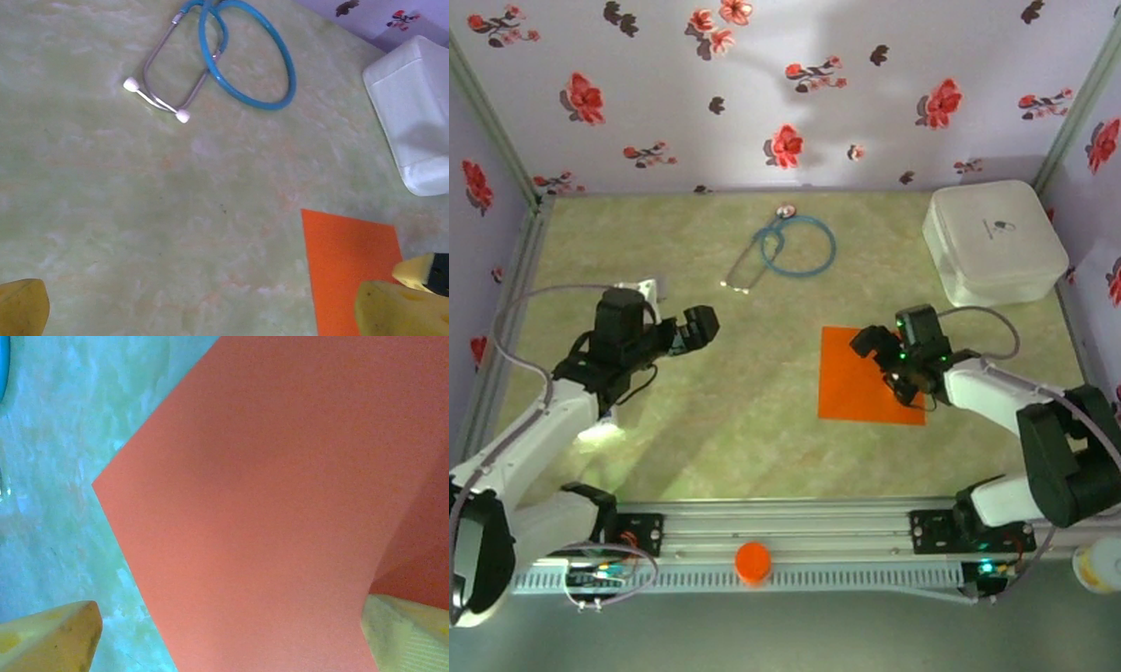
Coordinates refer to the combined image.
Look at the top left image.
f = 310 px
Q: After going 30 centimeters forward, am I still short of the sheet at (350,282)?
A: no
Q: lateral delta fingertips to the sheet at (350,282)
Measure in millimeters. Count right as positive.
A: +175
